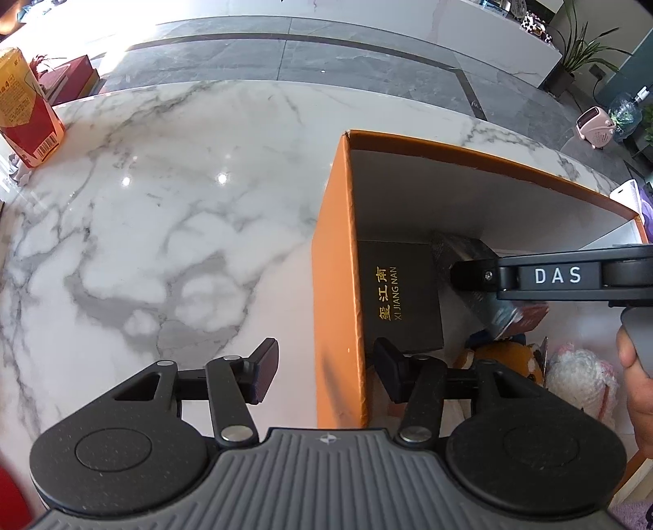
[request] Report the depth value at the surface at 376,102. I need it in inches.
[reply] Somewhere near 11.6 inches.
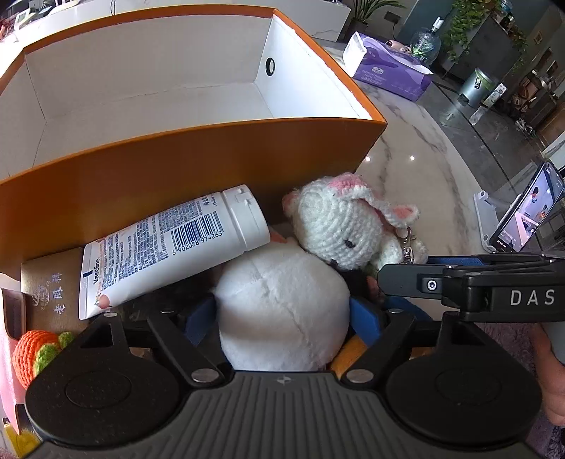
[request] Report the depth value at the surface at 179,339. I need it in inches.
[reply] Somewhere near 3.0 inches.
